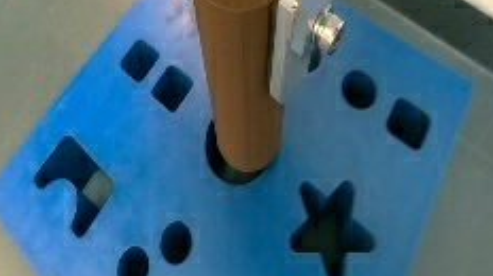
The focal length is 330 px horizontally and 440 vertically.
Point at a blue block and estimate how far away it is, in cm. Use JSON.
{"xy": [338, 183], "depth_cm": 19.6}
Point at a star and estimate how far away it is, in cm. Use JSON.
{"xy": [328, 230], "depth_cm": 22.9}
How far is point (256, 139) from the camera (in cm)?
16.5
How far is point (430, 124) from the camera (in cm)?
20.5
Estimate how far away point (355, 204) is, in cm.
19.1
